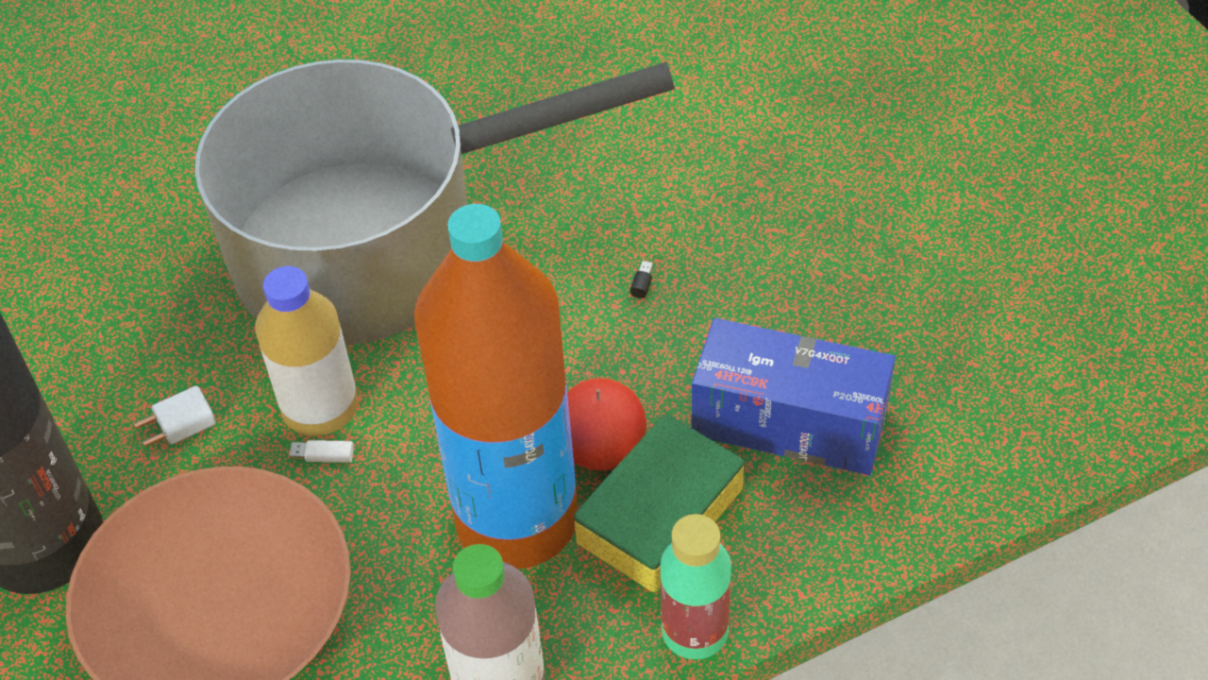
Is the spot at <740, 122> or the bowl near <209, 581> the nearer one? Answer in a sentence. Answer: The bowl near <209, 581> is in front.
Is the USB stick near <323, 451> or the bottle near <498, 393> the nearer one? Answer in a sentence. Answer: The bottle is in front.
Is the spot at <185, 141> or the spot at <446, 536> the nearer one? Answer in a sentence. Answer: The spot at <446, 536> is in front.
